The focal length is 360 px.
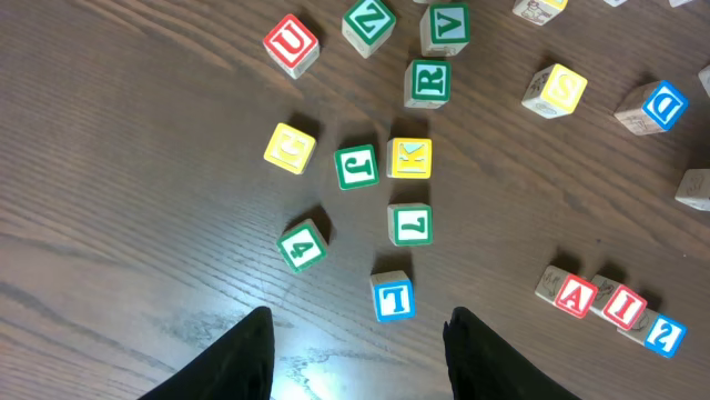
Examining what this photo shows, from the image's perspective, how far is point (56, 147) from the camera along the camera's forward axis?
28.5 cm

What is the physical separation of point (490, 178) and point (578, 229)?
94 millimetres

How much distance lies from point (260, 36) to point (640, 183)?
353 millimetres

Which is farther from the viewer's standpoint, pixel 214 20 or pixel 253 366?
pixel 214 20

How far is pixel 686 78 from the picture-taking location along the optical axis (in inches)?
12.39

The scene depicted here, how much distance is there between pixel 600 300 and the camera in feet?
0.99

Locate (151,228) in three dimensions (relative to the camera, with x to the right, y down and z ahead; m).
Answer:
(-0.169, 0.022, 0.294)

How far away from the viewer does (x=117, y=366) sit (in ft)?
0.98

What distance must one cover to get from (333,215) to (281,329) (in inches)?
4.24

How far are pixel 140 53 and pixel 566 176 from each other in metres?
0.37

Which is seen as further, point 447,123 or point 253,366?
point 447,123

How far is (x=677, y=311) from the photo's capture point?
330 mm

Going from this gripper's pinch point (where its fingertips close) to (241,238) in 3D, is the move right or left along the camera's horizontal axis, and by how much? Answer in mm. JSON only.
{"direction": "left", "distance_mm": 96}

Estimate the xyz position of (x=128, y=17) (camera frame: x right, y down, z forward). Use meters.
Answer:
(-0.182, -0.145, 0.282)

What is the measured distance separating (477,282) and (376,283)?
0.317 ft

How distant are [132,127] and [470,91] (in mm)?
279

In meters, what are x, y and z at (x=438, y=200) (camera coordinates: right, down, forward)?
(0.069, 0.000, 0.308)

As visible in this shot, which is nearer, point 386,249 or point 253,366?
point 253,366

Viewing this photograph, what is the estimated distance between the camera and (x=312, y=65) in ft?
0.96

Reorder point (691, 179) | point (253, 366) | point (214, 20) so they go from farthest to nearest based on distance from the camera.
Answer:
point (691, 179) → point (214, 20) → point (253, 366)

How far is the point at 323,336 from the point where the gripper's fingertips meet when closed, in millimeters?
232

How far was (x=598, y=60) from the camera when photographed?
0.31 meters

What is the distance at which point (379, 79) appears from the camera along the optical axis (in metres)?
0.30

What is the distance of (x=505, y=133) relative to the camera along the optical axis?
308 millimetres

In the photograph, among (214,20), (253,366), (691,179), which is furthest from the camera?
(691,179)

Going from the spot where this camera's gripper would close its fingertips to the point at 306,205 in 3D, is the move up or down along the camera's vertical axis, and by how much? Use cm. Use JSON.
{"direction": "up", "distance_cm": 3.0}

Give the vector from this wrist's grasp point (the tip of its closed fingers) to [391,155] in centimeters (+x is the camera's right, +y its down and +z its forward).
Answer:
(2.7, -6.9, 18.3)
